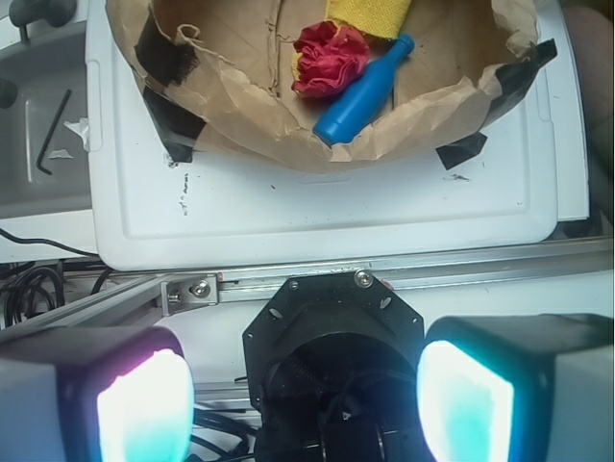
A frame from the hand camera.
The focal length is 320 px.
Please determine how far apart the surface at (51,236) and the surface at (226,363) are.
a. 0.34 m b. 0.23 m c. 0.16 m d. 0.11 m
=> b. 0.23 m
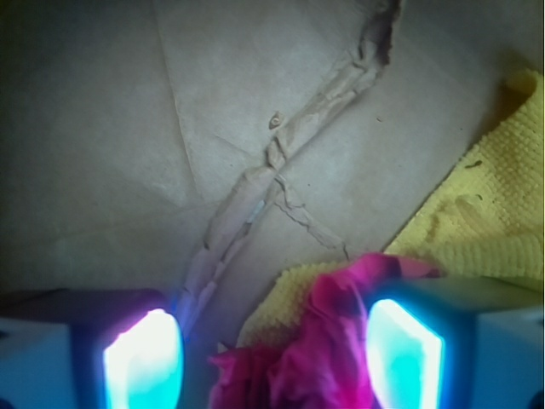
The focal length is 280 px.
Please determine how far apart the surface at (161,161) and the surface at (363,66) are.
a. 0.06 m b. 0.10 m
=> a. 0.06 m
